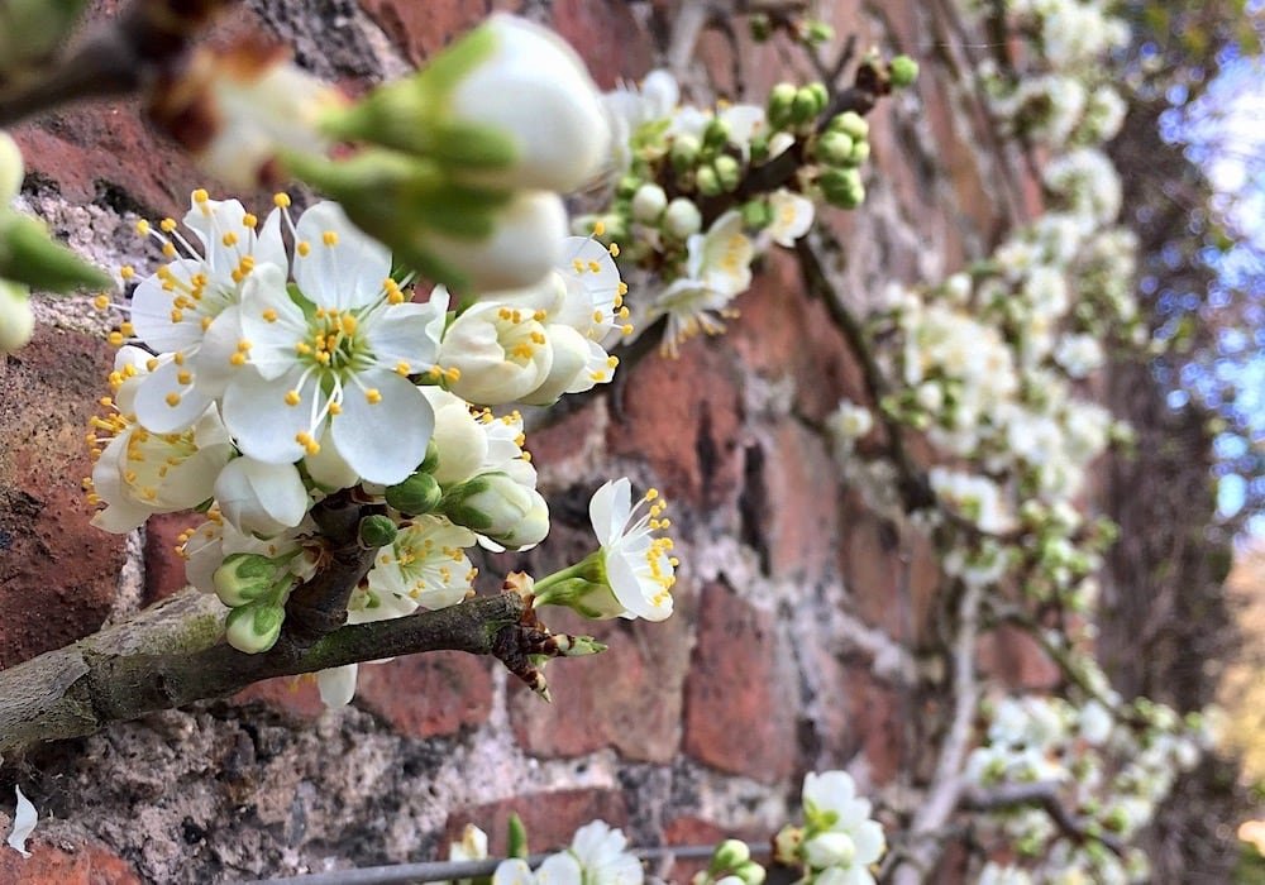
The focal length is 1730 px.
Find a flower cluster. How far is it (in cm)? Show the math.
Pixel: (715, 180)
Opposite edges: (624, 261), (905, 58)
Size in pixels = √((905 − 624)² + (261 − 58)²) = 347 px
True size ≈ 8.0 cm
Depth = focal length × true size ÷ size in pixels = 1730 × 8.0 ÷ 347 = 39.9 cm
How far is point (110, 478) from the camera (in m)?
0.274
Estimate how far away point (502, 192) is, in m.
0.207
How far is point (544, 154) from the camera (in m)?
0.207
